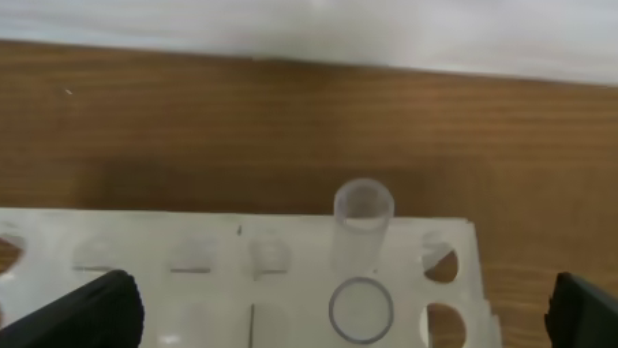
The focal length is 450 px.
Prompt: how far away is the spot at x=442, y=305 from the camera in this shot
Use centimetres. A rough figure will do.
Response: Its depth is about 17 centimetres.

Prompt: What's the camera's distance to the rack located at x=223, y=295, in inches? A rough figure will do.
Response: 6 inches from the camera.

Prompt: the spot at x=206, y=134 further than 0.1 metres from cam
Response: yes

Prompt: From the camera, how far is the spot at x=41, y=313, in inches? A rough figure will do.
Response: The depth is 3 inches.

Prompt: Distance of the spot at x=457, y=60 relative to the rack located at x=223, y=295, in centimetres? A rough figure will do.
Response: Just about 23 centimetres.

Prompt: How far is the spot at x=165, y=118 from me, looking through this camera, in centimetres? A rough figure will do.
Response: Estimated at 28 centimetres.

